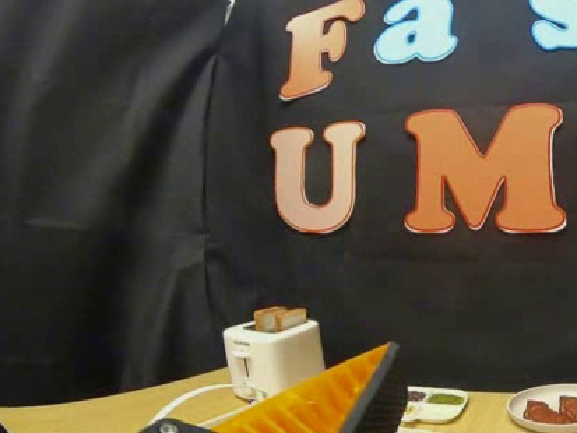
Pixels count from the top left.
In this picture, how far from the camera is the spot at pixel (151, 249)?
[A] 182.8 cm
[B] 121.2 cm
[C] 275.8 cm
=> [B]
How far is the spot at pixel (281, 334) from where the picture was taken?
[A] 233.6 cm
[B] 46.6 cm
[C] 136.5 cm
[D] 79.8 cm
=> [D]
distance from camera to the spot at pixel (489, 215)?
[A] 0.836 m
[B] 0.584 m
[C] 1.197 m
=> [A]
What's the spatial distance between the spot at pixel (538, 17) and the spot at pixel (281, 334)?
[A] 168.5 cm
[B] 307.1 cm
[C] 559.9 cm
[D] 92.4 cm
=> [D]
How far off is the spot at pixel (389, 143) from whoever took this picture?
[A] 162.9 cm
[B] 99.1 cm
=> [B]
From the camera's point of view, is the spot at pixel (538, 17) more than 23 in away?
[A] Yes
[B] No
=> [A]
